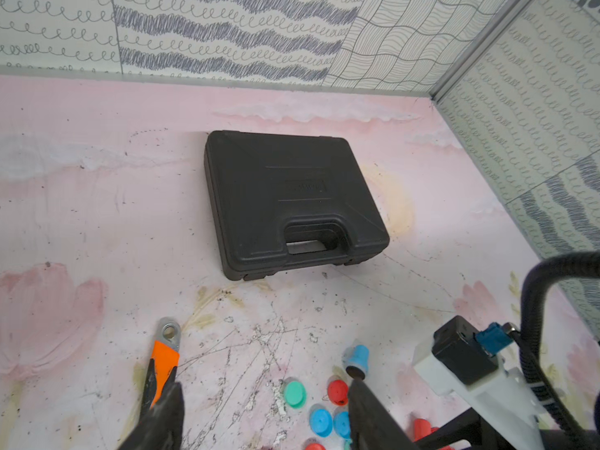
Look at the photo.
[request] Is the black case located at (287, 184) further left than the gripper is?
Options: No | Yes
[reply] No
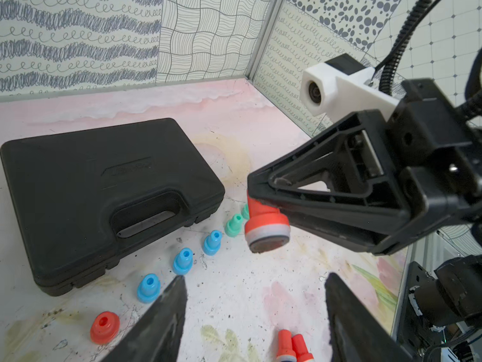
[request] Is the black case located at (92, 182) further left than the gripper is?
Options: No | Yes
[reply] Yes
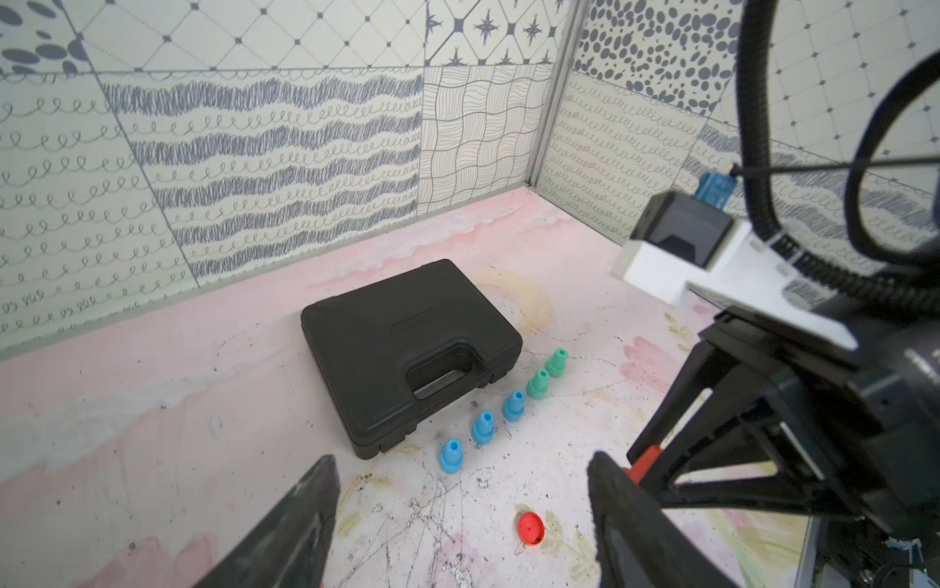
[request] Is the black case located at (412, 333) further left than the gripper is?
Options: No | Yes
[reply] Yes
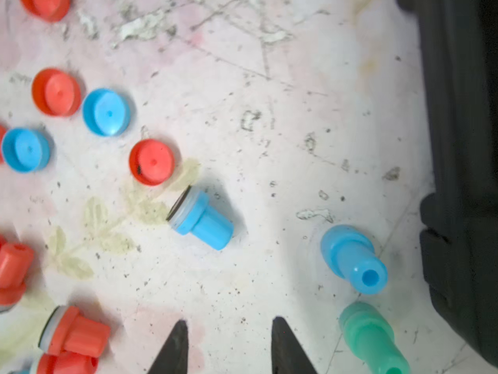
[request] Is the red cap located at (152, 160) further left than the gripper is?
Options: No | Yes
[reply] Yes
